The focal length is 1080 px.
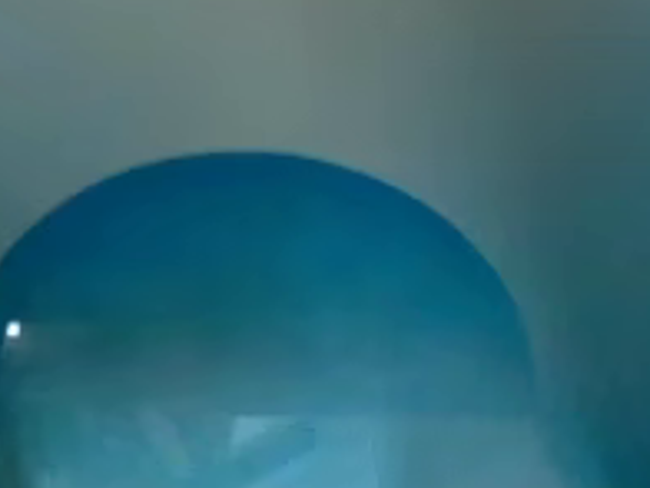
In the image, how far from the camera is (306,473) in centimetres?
8.8

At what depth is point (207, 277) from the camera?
0.263ft

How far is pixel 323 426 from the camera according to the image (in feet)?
0.284

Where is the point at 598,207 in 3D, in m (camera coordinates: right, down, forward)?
(0.019, -0.003, 0.078)

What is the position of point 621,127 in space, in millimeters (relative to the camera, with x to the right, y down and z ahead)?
(20, -8, 75)

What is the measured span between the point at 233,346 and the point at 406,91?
24 mm

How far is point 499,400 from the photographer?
0.085 metres

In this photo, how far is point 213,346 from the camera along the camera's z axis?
3.27 inches

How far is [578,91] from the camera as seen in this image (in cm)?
7.3

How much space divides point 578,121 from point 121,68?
0.103ft

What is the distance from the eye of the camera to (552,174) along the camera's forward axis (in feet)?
0.252

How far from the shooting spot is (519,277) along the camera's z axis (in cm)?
8.1

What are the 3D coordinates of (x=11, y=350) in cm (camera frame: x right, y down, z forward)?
(-2.4, 0.8, 8.2)

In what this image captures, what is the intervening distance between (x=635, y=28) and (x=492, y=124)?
1.1 cm

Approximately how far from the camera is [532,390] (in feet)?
0.279

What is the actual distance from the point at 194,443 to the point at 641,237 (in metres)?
0.038
